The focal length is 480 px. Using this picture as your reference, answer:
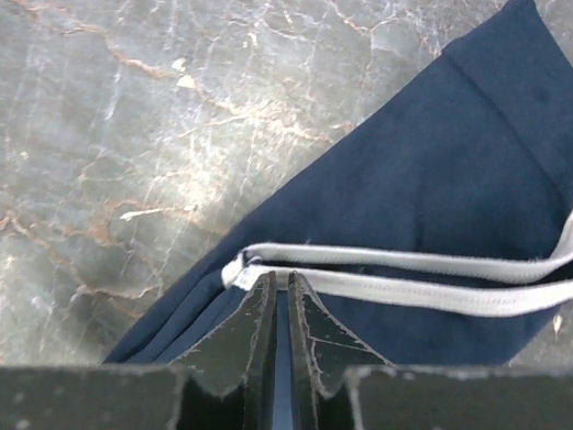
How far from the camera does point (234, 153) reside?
185mm

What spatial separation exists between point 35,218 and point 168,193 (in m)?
0.066

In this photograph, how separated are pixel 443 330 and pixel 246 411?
0.119 meters

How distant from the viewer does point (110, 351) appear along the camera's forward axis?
0.678 feet

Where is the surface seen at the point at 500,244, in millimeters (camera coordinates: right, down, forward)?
(74, 10, 163)

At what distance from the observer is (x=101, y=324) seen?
8.14 inches

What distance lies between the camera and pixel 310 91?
0.577ft

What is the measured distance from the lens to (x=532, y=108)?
15.6cm

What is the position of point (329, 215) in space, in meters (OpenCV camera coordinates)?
(0.016, 0.000, 0.173)

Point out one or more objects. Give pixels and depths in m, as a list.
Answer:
- table [42,95]: 0.203 m

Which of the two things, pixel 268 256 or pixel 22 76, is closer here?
pixel 268 256

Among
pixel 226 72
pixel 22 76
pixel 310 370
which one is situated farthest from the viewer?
pixel 22 76

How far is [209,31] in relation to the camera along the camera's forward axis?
0.601 feet

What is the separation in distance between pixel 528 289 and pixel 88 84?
185mm

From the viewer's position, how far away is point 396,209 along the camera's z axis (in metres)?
0.167

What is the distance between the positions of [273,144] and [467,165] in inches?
2.76

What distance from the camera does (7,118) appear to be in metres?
0.209

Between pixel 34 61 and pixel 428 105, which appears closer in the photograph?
pixel 428 105
